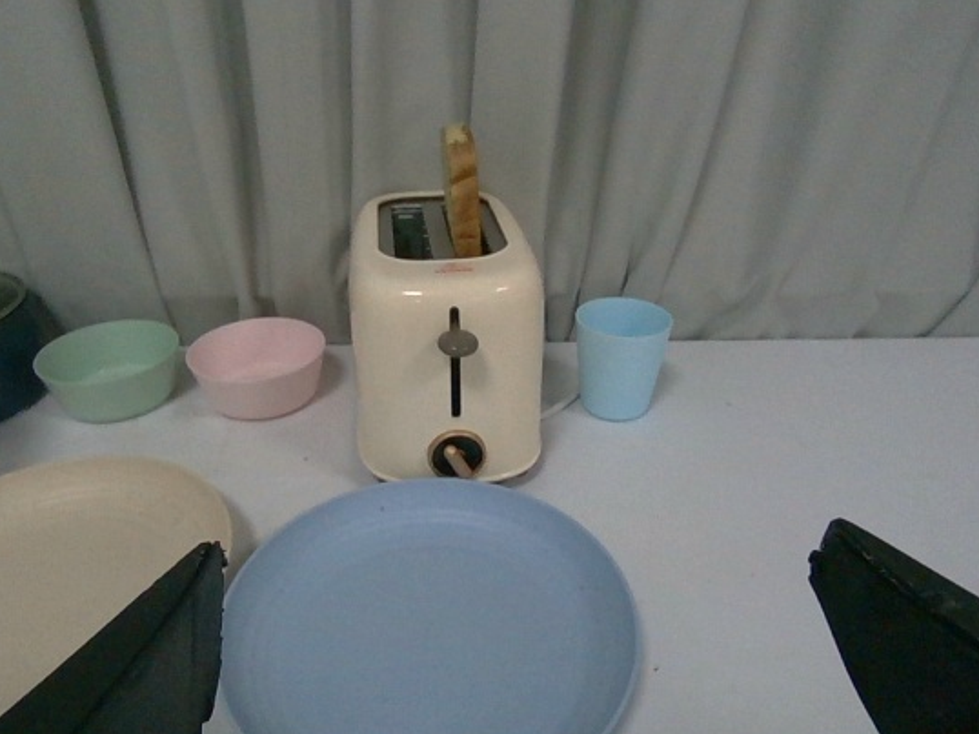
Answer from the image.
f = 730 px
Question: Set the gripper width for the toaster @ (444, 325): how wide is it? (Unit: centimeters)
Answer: 12.7 centimeters.

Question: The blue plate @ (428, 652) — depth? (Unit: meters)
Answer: 0.397 meters.

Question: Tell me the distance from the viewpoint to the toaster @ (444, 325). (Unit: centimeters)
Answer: 44.9 centimeters.

